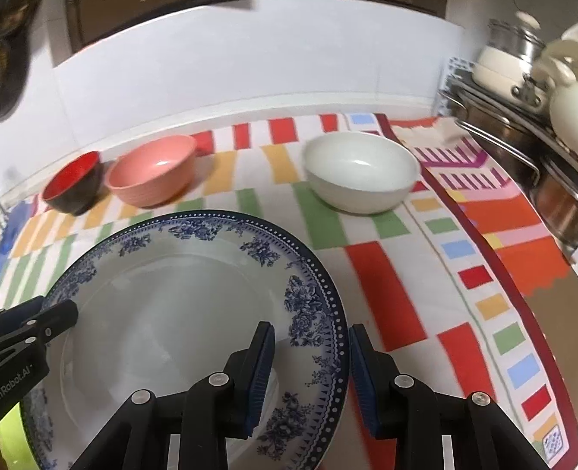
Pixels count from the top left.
Quick one: depth of the point at 292,433 in m? Format: JSON -> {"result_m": 0.082}
How far off is the point at 271,381 from whoever took this picture in m? Format: JSON -> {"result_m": 0.103}
Depth estimate for the point at 475,398, please. Answer in m. Format: JSON -> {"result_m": 0.055}
Let me know the depth of the point at 462,343. Answer in m. Format: JSON -> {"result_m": 0.161}
